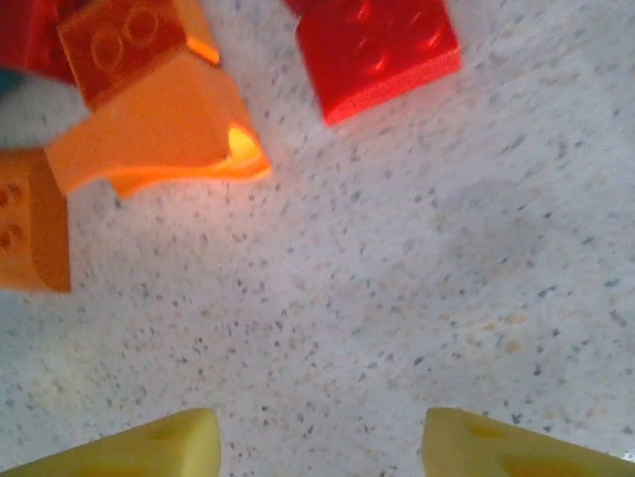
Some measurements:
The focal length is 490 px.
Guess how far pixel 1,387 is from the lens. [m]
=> Around 0.218 m
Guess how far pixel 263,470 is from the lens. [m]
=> Around 0.178 m
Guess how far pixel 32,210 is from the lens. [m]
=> Around 0.186 m
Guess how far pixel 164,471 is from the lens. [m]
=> Around 0.065 m
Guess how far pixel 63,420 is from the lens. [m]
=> Around 0.208 m
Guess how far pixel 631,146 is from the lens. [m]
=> Around 0.140 m
